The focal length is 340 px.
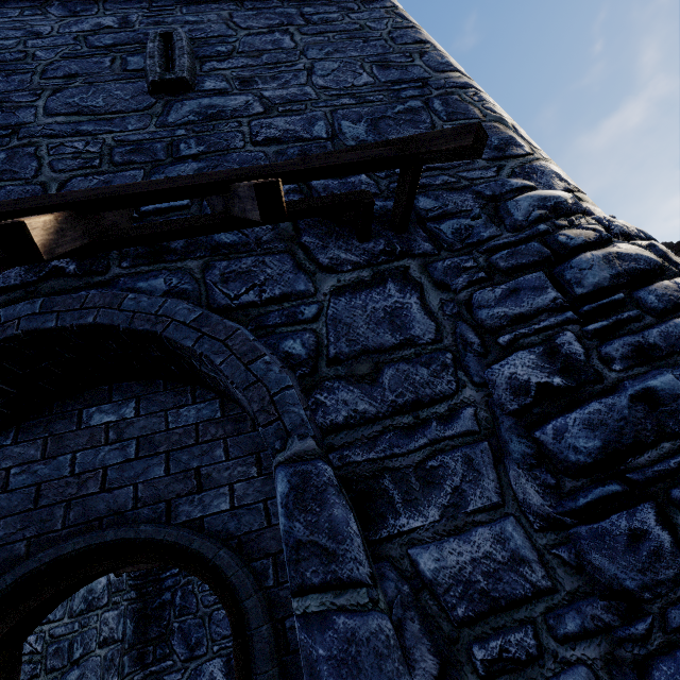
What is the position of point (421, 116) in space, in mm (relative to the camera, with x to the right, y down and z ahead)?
(939, -2582, 3926)

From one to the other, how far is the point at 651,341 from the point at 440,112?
11.0ft

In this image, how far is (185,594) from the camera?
8062 millimetres

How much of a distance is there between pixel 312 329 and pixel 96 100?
4133 mm

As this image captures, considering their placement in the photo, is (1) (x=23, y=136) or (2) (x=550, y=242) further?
(1) (x=23, y=136)

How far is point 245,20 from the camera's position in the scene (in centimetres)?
527

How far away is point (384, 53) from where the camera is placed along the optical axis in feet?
15.6

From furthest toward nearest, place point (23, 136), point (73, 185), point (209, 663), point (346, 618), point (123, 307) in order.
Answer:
point (209, 663)
point (23, 136)
point (73, 185)
point (123, 307)
point (346, 618)

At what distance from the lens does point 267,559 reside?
2461 millimetres

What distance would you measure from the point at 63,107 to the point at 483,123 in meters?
4.81

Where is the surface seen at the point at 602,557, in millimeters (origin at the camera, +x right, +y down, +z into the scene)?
(1311, 1083, 1695)

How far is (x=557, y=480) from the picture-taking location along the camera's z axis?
192 cm

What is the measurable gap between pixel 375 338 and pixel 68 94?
484 cm

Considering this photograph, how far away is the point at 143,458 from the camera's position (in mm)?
2775

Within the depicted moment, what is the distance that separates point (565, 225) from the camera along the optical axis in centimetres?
282

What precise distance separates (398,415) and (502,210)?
216 centimetres

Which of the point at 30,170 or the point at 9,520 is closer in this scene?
the point at 9,520

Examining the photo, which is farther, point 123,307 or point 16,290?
point 16,290

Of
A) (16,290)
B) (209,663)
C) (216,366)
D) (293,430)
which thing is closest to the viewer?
(293,430)

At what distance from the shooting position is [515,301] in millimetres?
2400

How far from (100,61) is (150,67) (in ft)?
3.21

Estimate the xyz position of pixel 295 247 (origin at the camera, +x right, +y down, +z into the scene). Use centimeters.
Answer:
(-37, -78, 284)

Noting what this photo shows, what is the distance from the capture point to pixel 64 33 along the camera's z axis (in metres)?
4.93
